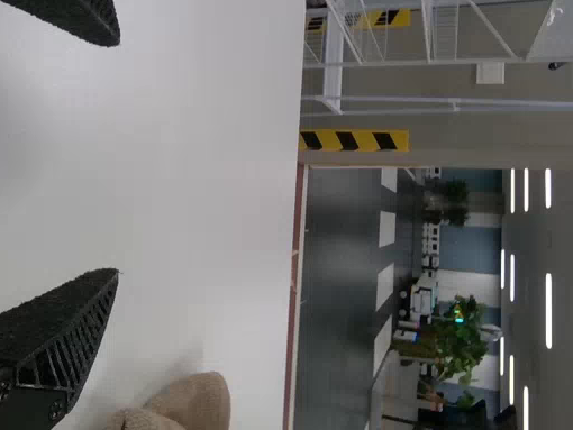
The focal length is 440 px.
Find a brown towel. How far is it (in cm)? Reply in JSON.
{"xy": [197, 401], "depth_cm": 33.8}
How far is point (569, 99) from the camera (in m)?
1.902
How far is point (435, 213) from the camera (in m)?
12.129
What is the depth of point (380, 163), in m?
2.728
